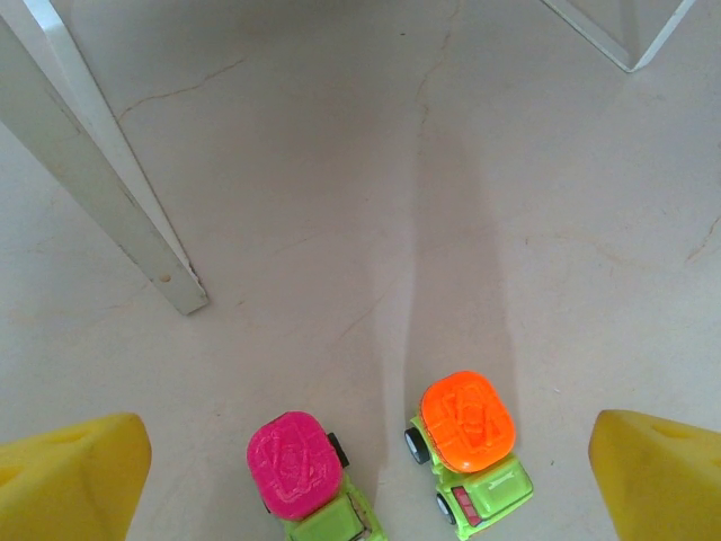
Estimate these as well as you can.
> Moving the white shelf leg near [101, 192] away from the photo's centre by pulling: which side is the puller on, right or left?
left
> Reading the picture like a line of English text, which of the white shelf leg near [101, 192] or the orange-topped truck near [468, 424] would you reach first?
the white shelf leg
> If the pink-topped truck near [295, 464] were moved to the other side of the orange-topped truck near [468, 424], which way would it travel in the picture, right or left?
right
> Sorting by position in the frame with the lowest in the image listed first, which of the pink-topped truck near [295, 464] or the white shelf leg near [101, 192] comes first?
the pink-topped truck
